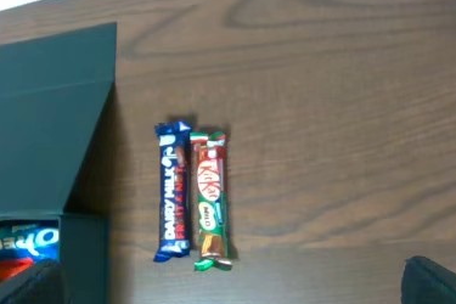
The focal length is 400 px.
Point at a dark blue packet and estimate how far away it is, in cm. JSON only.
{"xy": [173, 133], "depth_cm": 42.5}
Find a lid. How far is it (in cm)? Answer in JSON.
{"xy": [5, 178], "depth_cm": 42.3}
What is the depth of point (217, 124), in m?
0.432
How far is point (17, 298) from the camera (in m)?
0.078
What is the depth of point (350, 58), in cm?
40.5
